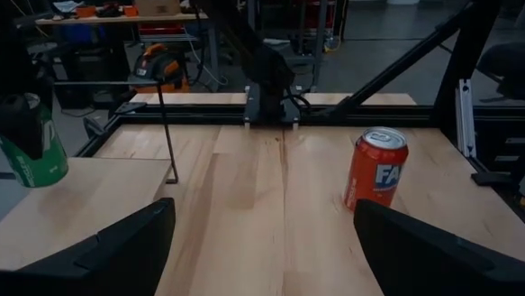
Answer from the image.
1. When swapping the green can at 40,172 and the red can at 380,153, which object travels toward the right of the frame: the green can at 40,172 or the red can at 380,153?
the green can
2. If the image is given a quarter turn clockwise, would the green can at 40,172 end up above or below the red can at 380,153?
above
